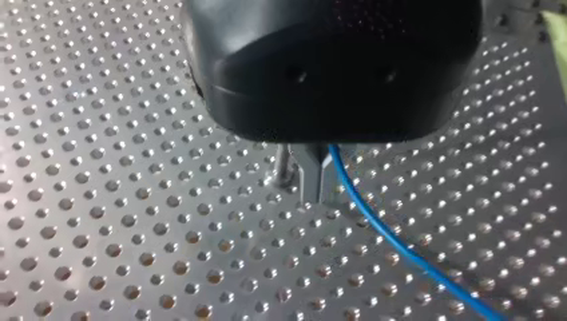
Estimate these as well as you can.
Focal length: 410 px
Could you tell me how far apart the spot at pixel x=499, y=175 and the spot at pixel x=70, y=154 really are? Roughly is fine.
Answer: 30 cm
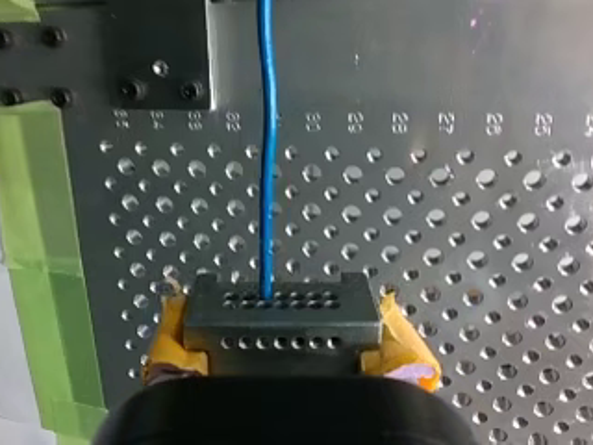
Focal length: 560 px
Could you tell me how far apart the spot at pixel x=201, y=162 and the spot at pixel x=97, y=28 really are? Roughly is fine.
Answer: 8 cm
